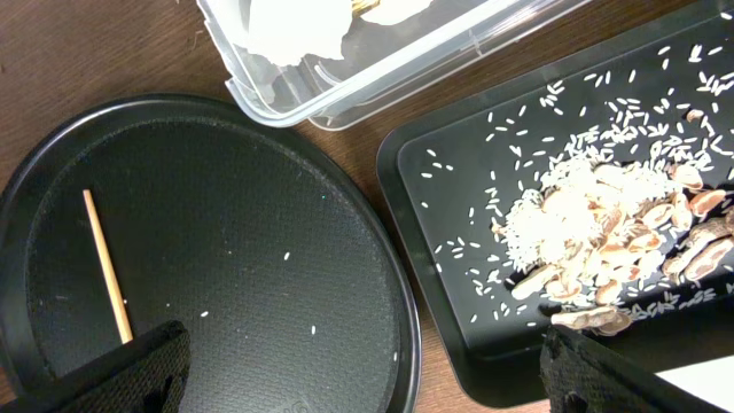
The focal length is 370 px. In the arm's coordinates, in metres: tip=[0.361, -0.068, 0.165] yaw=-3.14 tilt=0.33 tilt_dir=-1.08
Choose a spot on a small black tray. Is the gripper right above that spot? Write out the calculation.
Small black tray: pixel (493, 345)
Going straight down, the gripper lands at: (403, 223)
Gap right in the picture ≈ 0.066 m
Gap up in the picture ≈ -0.087 m
Picture right, in the arm's axes = (cos(yaw), sin(yaw)) = (cos(-3.14), sin(-3.14)) = (-1.000, -0.002)
Picture up, in the arm's axes = (-sin(yaw), cos(yaw)) = (0.002, -1.000)
Move = gap right · picture right + gap up · picture up = 0.066 · (-1.000, -0.002) + (-0.087) · (0.002, -1.000) = (-0.066, 0.087) m
Target = tip + move = (0.361, -0.068) + (-0.066, 0.087) = (0.295, 0.019) m
Distance to move = √((-0.066)² + 0.087²) = 0.109 m
Lined up (within 0.02 m)? 0.109 ≥ 0.02, so no
